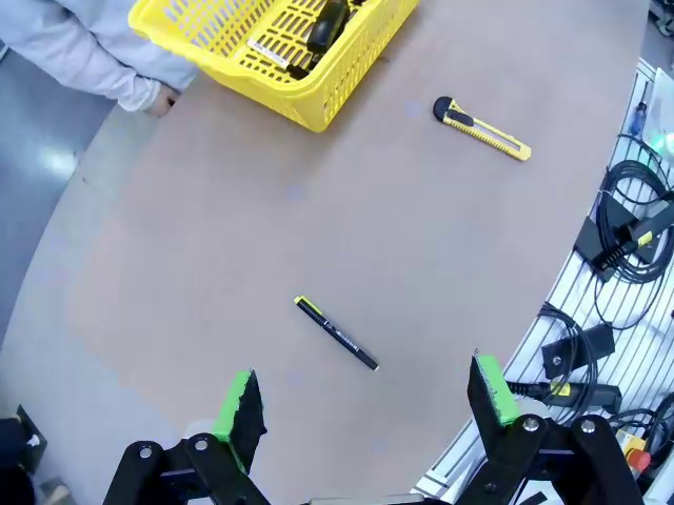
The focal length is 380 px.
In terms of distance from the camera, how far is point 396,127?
47.8 cm

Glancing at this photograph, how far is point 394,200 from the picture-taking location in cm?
47.2

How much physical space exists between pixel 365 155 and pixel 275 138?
0.124m

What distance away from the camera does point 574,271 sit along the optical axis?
57.7 centimetres

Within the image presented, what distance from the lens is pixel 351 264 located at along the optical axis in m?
0.471

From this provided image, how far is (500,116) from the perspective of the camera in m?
0.466

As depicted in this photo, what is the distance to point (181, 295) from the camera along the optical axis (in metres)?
0.491

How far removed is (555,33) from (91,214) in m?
1.816

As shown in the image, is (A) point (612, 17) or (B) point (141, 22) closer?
(B) point (141, 22)

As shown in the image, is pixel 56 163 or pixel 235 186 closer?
pixel 235 186

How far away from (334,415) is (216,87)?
1.597 feet

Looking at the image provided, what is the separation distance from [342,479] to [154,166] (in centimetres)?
51.5

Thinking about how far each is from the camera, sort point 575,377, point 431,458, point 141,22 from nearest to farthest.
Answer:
point 141,22, point 431,458, point 575,377

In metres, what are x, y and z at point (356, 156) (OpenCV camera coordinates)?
(0.026, -0.130, 0.481)

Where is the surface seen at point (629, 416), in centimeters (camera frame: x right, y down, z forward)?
(55.7, 30.2, 52.4)

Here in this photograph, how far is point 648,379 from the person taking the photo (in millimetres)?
543

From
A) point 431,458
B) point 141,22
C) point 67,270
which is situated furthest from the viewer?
point 67,270

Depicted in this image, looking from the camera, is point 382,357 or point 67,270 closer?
point 382,357

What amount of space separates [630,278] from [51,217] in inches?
86.95

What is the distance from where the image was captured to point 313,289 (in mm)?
474

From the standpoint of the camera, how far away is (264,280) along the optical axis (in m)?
0.481

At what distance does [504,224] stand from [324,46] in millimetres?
324

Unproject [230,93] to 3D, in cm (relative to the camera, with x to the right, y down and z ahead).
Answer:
(-15.4, -23.8, 50.5)
